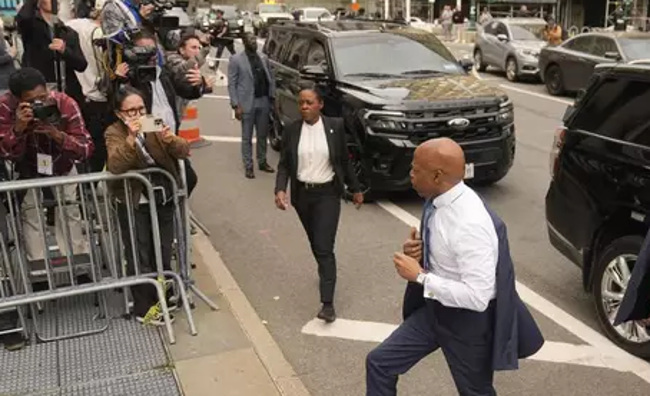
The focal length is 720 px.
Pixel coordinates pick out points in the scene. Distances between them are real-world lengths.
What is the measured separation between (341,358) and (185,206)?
165 cm

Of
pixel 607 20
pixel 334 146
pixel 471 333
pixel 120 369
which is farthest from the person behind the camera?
pixel 607 20

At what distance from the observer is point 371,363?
3540mm

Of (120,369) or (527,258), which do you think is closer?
(120,369)

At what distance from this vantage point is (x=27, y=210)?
531cm

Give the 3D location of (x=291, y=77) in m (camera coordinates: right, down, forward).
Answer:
(-0.49, -1.78, 10.80)

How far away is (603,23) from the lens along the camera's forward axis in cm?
4643

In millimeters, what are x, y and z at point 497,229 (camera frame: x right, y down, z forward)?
(770, 140, 3192)

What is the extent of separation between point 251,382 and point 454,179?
7.11 feet

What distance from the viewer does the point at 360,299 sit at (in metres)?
6.12

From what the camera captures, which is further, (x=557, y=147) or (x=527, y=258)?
(x=527, y=258)

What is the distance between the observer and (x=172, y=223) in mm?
5599

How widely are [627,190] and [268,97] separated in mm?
6527

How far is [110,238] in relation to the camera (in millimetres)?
5323

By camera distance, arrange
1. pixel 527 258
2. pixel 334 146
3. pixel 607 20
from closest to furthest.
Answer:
pixel 334 146 < pixel 527 258 < pixel 607 20

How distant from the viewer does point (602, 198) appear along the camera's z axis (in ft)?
16.7

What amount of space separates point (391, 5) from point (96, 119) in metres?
65.6

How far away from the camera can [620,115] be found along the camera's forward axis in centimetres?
509

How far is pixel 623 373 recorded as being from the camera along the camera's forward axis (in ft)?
15.4

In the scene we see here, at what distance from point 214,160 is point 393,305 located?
20.6ft

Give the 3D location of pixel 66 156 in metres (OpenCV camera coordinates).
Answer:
(-1.88, -0.30, 5.39)

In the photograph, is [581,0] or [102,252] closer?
[102,252]

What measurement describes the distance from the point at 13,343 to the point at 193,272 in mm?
1769
